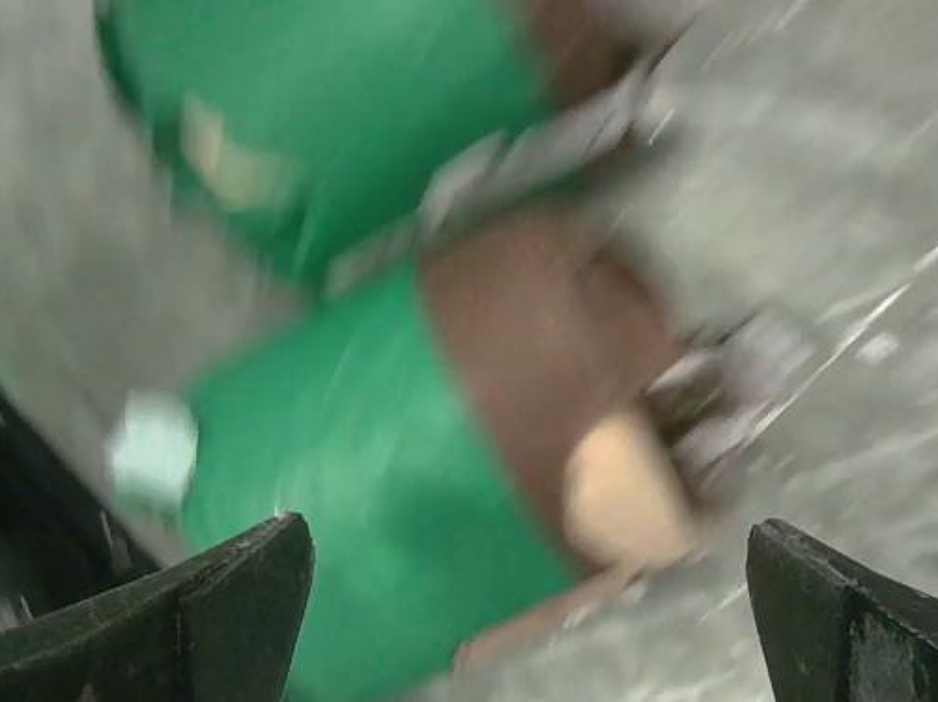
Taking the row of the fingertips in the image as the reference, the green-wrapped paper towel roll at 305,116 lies above it.
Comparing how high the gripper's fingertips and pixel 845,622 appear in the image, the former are higher.
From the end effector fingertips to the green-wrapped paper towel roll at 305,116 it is 12.6 cm.
